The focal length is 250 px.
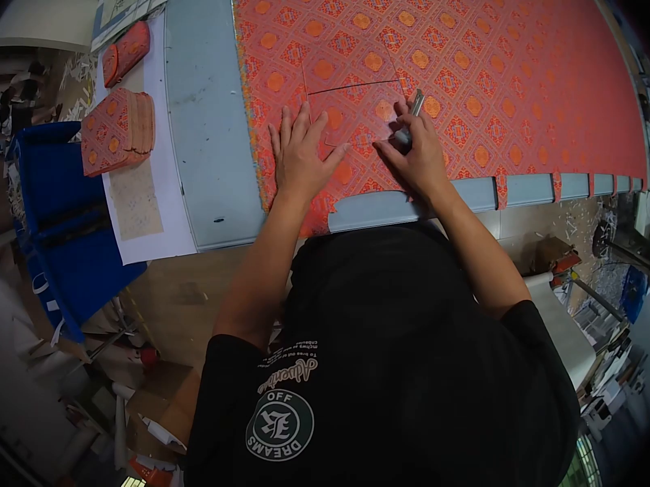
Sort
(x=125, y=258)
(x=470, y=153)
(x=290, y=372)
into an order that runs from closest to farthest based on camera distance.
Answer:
1. (x=290, y=372)
2. (x=470, y=153)
3. (x=125, y=258)

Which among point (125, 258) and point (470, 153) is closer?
point (470, 153)

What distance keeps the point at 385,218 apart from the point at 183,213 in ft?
1.405

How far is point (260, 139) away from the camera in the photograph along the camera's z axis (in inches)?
16.69

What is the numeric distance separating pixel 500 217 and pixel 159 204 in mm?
1681

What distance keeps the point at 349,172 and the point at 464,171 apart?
224 millimetres

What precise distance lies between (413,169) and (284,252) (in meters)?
0.246

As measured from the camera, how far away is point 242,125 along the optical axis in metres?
0.422

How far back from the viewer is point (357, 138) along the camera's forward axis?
414 millimetres

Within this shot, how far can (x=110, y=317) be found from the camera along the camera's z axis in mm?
1655

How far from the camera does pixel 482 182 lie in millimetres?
415

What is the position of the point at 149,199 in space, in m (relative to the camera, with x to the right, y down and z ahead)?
(-0.431, -0.109, 0.498)

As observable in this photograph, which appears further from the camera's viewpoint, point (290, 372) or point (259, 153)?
point (259, 153)

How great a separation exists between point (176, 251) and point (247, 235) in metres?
0.203

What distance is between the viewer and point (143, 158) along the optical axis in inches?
17.55

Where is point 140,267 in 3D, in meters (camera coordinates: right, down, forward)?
(-1.492, 0.201, 1.617)

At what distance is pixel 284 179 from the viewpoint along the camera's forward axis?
0.402 meters

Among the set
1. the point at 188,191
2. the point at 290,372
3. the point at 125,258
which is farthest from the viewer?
the point at 125,258

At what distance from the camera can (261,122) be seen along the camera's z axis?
41.3 cm

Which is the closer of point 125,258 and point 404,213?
point 404,213

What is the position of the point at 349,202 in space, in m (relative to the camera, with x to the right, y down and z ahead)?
(0.046, -0.075, 0.451)

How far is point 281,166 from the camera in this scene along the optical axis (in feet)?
1.335

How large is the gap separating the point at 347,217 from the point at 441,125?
0.254 meters
